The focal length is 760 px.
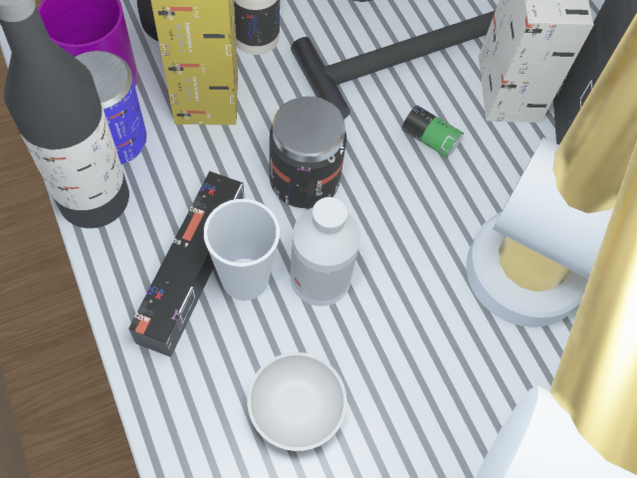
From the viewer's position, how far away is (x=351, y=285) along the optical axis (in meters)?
0.784

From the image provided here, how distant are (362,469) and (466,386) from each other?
130 mm

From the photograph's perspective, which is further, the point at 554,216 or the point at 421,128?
the point at 421,128

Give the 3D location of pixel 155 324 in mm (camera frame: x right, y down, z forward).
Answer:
(-152, 79, 706)

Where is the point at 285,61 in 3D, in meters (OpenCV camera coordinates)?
(-0.040, -0.213, 0.910)

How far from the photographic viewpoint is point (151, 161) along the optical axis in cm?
83.7

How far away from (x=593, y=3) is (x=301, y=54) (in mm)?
391

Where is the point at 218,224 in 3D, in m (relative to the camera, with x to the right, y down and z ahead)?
(-0.094, -0.014, 0.711)

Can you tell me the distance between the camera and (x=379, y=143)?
0.864m

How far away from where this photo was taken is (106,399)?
132.3 centimetres

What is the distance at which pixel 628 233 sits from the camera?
1.360 ft

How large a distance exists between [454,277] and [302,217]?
19.4 cm

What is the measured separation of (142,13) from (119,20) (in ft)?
0.346

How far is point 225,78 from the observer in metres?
0.789

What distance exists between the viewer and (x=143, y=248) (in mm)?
789

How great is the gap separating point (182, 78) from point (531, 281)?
40.7 centimetres

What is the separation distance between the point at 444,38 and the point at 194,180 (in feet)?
1.128

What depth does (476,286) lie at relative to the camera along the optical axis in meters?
0.773

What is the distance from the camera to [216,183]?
0.778 meters
